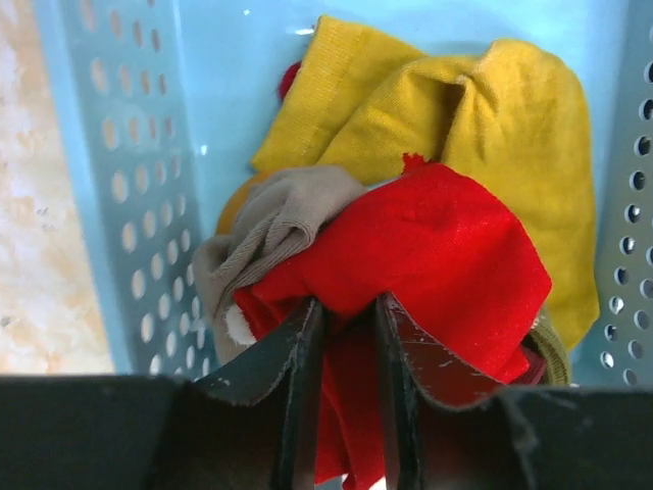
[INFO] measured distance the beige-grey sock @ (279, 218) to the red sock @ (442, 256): 5.5 centimeters.
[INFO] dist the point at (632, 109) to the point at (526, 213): 6.3 centimeters.
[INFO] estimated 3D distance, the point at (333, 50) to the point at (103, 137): 9.2 centimeters.
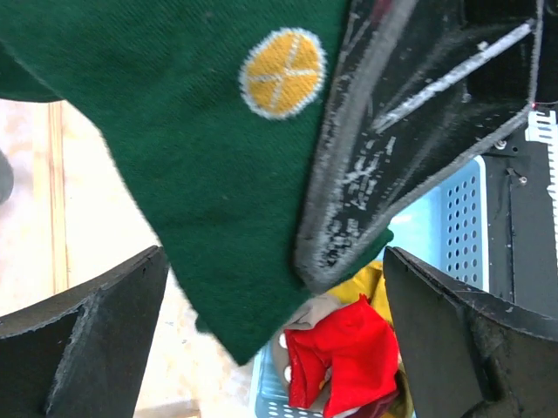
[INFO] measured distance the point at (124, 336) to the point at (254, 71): 8.3 centimeters.
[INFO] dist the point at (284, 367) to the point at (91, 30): 37.2 centimeters.
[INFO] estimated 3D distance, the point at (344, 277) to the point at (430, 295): 3.4 centimeters.
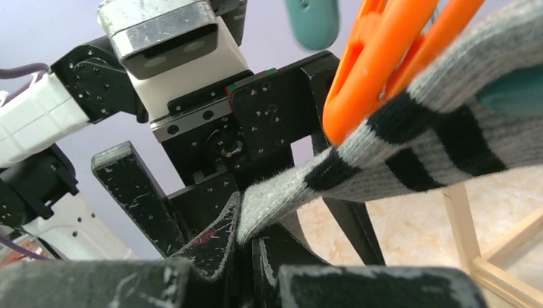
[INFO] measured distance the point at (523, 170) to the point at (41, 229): 74.6 centimeters.
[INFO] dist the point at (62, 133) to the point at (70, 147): 43.5 centimeters.
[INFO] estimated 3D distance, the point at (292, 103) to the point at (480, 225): 48.4 centimeters.
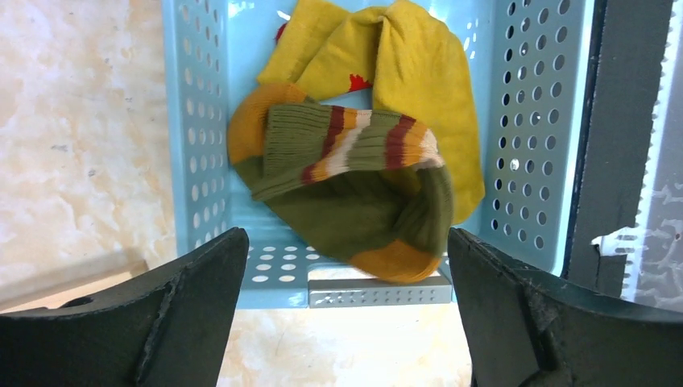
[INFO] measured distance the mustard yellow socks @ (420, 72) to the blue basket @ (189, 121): 14.3 centimeters.
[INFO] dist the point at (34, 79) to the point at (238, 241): 21.2 centimeters.
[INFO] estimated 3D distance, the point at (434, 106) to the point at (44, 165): 27.3 centimeters.
